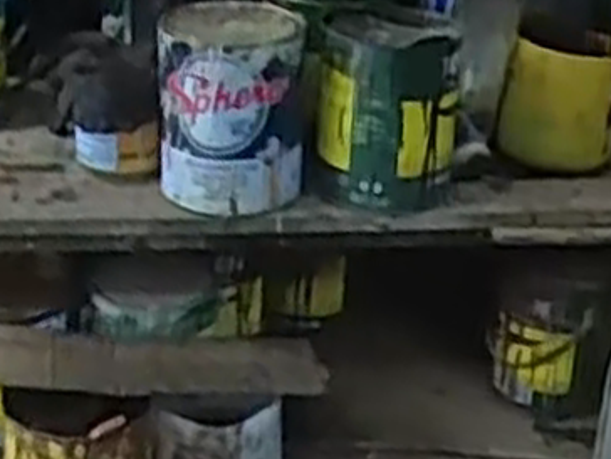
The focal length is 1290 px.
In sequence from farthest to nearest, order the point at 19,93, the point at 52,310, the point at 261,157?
1. the point at 19,93
2. the point at 52,310
3. the point at 261,157

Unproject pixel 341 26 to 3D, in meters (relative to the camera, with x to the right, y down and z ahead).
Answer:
(0.042, -0.237, 1.505)

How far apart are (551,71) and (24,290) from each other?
2.393 ft

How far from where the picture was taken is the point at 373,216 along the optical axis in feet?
5.026

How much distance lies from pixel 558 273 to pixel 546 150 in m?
0.210

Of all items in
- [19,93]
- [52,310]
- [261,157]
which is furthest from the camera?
[19,93]

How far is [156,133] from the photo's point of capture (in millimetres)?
1565

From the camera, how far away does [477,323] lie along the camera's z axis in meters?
1.941

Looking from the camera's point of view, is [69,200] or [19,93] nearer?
[69,200]

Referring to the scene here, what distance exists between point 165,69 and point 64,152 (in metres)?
0.262

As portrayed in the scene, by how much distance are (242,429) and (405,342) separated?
0.504 metres

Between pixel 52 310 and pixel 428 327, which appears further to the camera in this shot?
pixel 428 327

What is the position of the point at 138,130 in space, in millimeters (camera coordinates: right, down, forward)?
(-199, -118, 1565)

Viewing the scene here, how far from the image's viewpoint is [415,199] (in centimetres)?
153.2

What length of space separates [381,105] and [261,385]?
368mm

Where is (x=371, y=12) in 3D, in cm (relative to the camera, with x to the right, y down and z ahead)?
(8.3, -27.0, 160.9)

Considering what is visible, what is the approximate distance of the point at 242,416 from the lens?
4.998 ft

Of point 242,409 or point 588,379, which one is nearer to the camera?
point 242,409

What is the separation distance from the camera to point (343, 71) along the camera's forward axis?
4.842ft

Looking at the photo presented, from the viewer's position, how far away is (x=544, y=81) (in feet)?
5.488

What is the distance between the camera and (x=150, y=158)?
159.0cm

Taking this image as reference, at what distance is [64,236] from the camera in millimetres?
1508

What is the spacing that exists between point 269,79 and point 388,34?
20.2 cm
